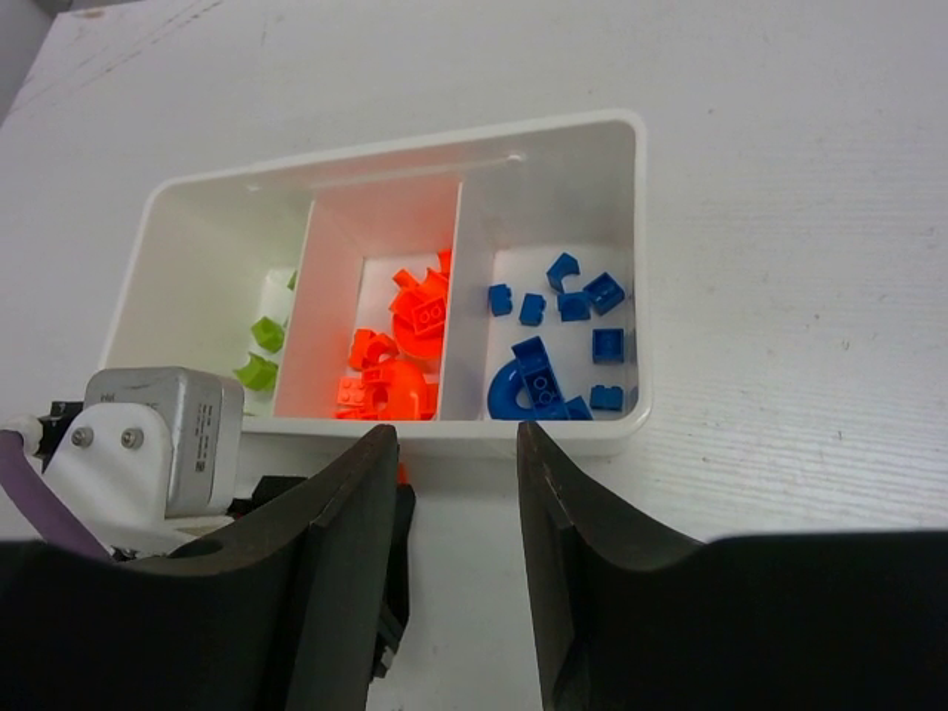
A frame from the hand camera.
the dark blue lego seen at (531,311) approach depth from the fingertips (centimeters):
14.2
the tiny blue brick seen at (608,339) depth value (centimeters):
29.9
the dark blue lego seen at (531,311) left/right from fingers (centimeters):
3.5 to the right
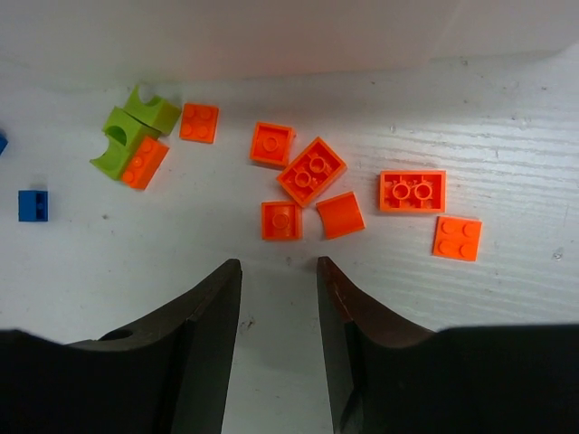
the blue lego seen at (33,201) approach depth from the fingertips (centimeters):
3.8
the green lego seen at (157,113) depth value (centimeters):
15.2
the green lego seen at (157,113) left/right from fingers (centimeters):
5.1 to the left
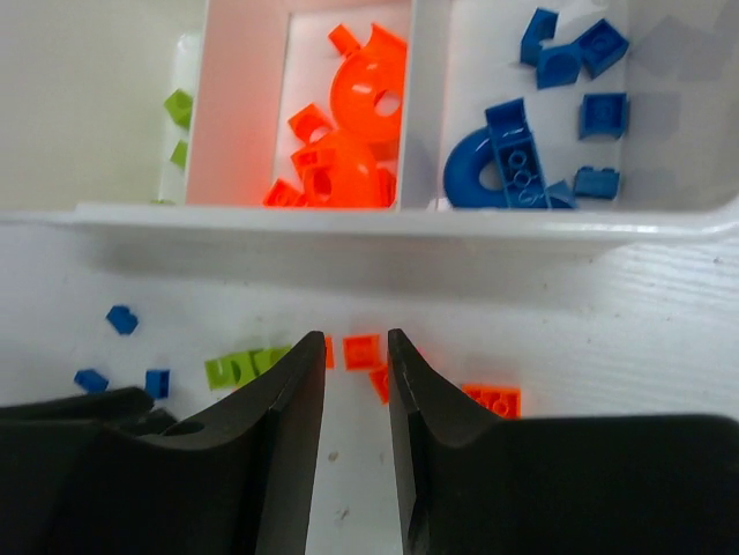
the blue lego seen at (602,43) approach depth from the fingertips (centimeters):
11.2
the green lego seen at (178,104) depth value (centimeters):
24.7
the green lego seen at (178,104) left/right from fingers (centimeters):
9.9 to the left
